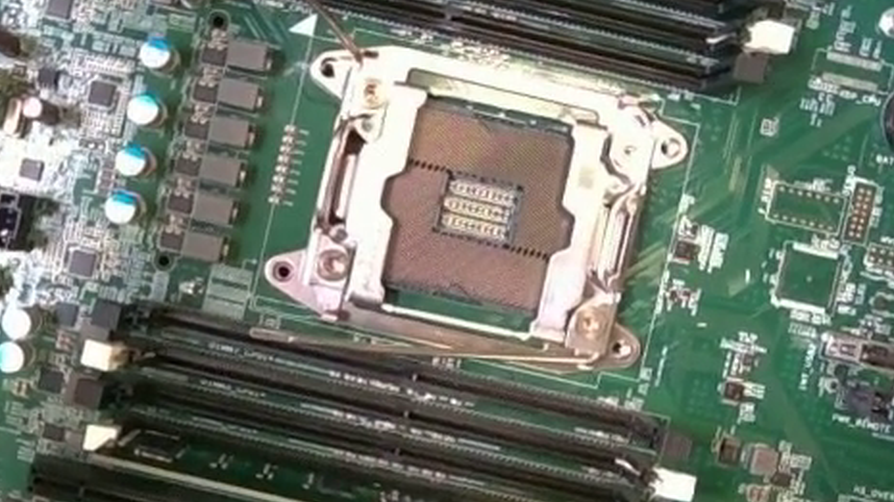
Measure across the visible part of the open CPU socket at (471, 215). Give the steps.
Actual size ≈ 8.4 cm
Edges: (322, 181), (631, 253)
Apparent size = sqrt((631 - 322)^2 + (253 - 181)^2) = 317 px
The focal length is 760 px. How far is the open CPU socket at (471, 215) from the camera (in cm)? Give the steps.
Distance from the camera = focal length * actual size / apparent size = 760 * 8.4 / 317 = 20.1 cm
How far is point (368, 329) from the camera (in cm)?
20.6
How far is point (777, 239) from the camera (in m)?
0.20
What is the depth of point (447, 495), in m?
0.20
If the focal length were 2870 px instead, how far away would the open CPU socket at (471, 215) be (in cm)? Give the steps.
Distance from the camera = focal length * actual size / apparent size = 2870 * 8.4 / 317 = 76.1 cm
